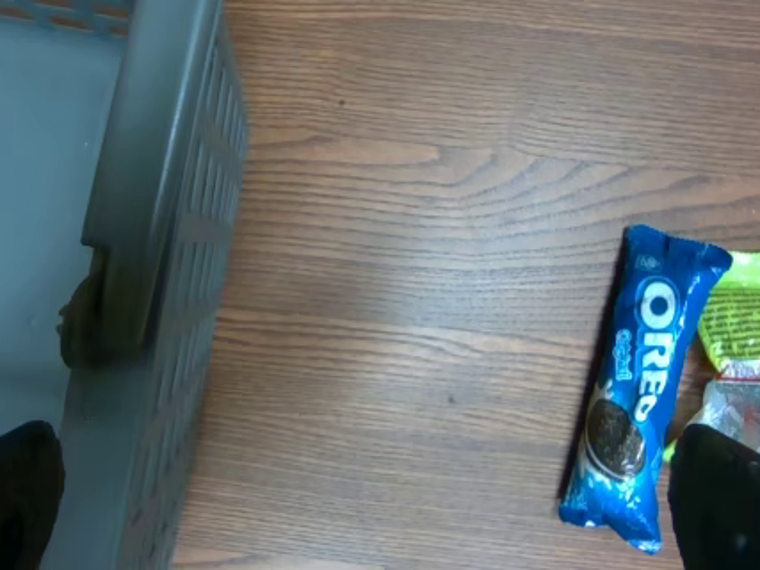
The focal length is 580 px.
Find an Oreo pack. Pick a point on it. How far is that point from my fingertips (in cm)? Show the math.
Where the fingertips would meet: pixel (353, 455), depth ~ 9.5 cm
Oreo pack: pixel (673, 266), depth ~ 36.4 cm
Ahead = object depth - fingertip depth = 36.4 - 9.5 = 26.9 cm
Right of the fingertips ~ 20.0 cm
Down from the fingertips ~ -2.4 cm
Straight-line distance = sqrt(ahead**2 + right**2 + down**2) = sqrt(26.9**2 + 20.0**2 + (-2.4)**2) = 33.6 cm
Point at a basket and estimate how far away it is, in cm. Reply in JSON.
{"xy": [18, 143], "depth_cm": 38.2}
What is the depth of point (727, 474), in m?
0.076
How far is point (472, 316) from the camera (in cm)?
39.1
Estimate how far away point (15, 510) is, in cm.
8.3
